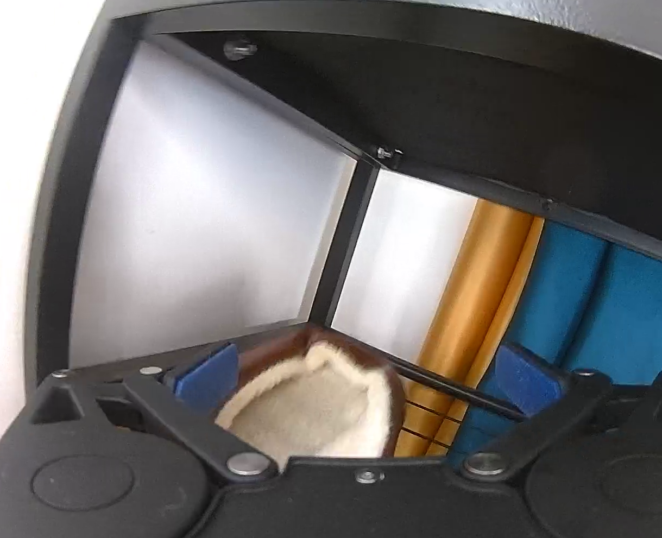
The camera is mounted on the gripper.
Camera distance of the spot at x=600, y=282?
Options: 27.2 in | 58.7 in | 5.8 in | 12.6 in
12.6 in
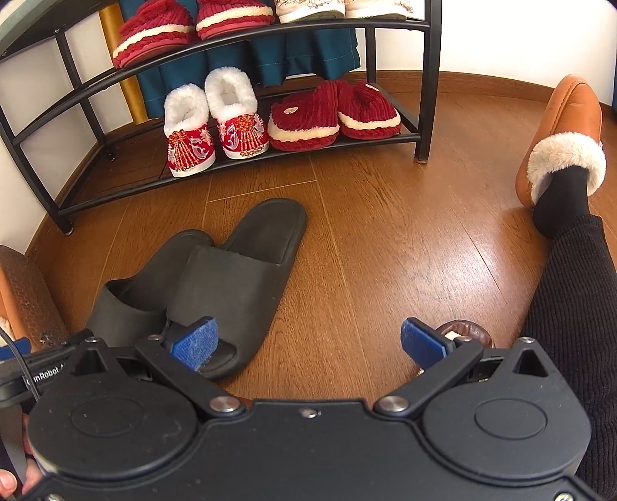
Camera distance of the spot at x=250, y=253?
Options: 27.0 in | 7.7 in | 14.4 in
14.4 in
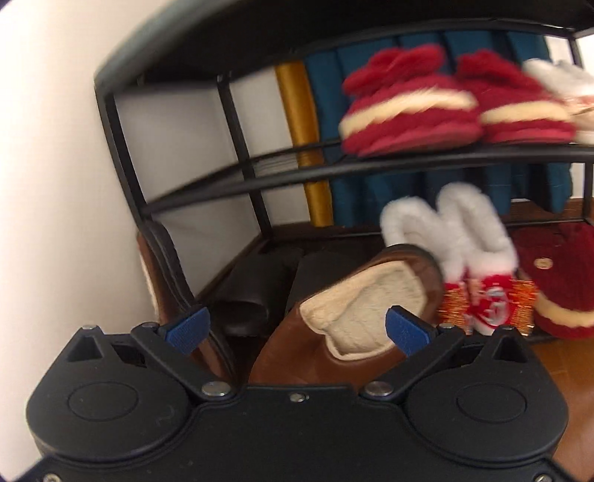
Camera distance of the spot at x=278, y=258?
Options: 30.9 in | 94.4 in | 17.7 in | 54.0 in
17.7 in
